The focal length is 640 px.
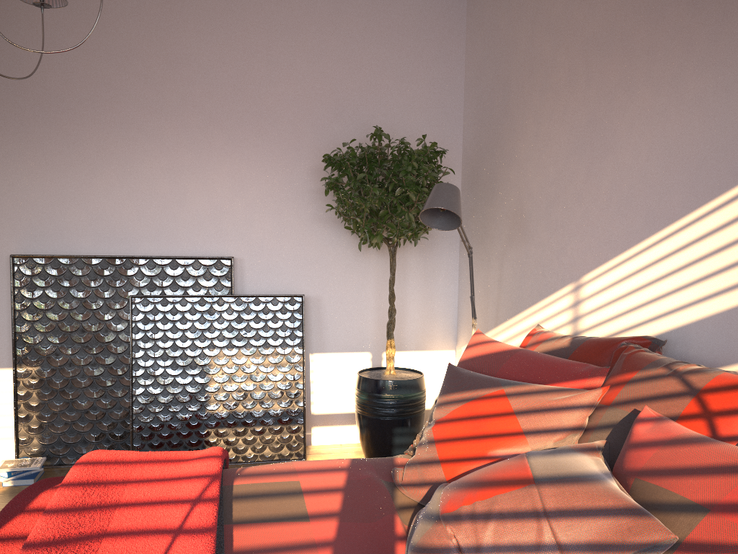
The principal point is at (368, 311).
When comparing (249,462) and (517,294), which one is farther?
(249,462)

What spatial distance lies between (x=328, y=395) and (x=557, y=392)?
2370 mm

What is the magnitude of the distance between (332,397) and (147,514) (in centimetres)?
251

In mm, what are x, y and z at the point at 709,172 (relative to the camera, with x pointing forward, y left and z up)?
(2081, -1110, 454)

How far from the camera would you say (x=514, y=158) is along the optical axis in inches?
137

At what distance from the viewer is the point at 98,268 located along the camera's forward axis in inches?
148

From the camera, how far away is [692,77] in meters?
2.15

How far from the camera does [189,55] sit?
3.81 meters

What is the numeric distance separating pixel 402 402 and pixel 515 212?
4.11 ft

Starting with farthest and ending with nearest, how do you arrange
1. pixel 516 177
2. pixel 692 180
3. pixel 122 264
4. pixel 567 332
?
pixel 122 264, pixel 516 177, pixel 567 332, pixel 692 180

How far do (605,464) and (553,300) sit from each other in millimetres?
1439

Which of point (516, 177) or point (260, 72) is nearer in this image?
point (516, 177)

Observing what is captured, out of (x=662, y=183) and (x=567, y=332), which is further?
(x=567, y=332)

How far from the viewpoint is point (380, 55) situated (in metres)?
4.06

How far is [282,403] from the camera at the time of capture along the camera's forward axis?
3.91 metres

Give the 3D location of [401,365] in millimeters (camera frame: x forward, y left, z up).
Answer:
(4312, -217, -359)

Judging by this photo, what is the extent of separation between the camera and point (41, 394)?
3.72 metres

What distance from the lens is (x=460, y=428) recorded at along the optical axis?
6.81 ft

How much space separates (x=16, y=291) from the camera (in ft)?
12.0

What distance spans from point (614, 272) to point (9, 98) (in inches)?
133

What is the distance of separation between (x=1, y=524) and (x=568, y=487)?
157cm

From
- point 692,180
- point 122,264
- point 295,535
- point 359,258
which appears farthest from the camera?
point 359,258

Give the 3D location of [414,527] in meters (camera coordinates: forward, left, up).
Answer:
(1.74, -0.12, -0.59)
